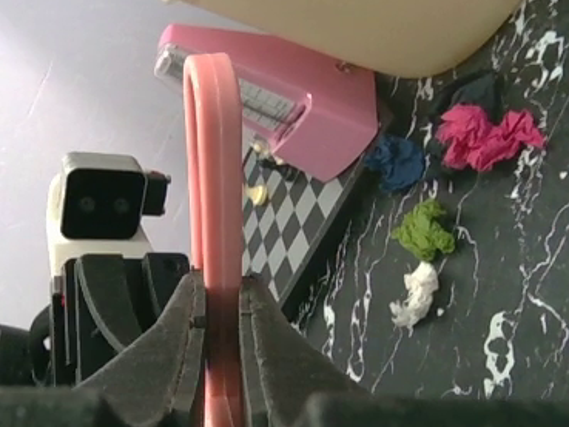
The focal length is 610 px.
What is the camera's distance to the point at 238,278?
0.13 m

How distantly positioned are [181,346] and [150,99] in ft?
2.72

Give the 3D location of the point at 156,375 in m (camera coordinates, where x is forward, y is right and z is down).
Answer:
(0.084, -0.018, 0.023)

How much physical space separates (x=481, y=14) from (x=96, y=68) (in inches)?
22.96

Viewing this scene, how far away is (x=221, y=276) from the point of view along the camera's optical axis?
125 millimetres

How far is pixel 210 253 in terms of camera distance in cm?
12.4

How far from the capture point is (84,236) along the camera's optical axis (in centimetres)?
31.2

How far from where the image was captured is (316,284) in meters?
0.62

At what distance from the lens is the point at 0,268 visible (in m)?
0.80

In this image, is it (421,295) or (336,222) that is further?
(336,222)

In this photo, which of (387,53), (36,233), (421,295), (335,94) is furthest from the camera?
(36,233)

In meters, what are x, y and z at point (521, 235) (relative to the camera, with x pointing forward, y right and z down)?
(0.389, 0.147, 0.013)

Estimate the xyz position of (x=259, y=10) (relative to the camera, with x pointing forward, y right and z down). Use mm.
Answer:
(439, -18, -148)

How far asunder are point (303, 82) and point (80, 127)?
0.43m

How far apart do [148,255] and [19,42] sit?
0.66m

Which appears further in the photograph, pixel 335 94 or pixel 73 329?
pixel 335 94

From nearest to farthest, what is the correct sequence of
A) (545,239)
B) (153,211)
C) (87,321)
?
(87,321) < (153,211) < (545,239)

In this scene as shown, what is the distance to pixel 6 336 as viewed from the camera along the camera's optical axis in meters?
0.33

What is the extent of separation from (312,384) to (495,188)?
14.48 inches

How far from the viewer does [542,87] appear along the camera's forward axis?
1.348ft

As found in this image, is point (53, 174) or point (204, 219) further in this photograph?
point (53, 174)

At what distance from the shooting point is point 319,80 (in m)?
0.55

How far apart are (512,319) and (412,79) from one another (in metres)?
0.26
